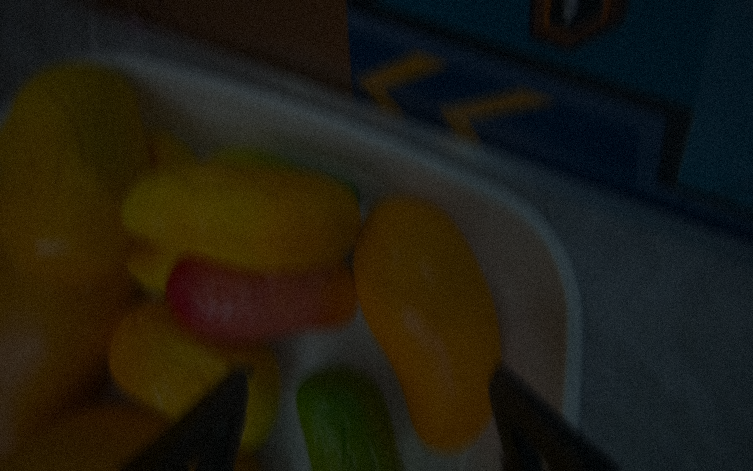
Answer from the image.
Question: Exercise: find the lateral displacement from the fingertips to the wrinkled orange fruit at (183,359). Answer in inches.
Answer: 4.4 left

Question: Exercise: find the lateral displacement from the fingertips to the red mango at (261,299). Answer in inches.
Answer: 2.5 left

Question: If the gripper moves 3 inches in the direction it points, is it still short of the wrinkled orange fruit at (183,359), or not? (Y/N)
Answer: N

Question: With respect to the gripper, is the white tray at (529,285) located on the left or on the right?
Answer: right

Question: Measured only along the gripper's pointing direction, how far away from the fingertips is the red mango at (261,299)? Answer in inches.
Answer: 2.3

